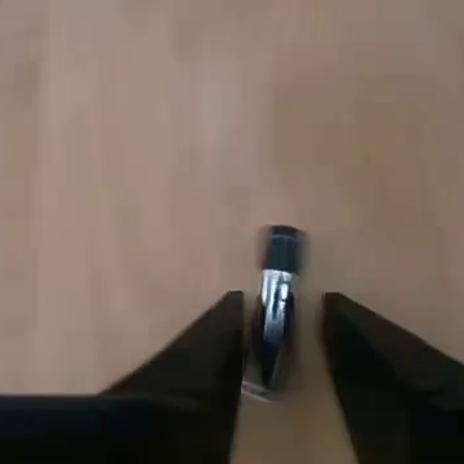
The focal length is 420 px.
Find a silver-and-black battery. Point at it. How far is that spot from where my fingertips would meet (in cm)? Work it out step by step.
Where the fingertips would meet: pixel (293, 310), depth ≈ 11.0 cm
Silver-and-black battery: pixel (270, 347), depth ≈ 10.2 cm
Ahead = object depth − fingertip depth = 10.2 − 11.0 = -0.8 cm
Right of the fingertips ≈ -0.6 cm
Down from the fingertips ≈ 0.8 cm
Distance = √(ahead² + right² + down²) = √((-0.8)² + (-0.6)² + 0.8²) = 1.3 cm
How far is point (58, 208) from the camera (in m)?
0.12
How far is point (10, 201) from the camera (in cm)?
12.8
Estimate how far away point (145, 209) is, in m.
0.12
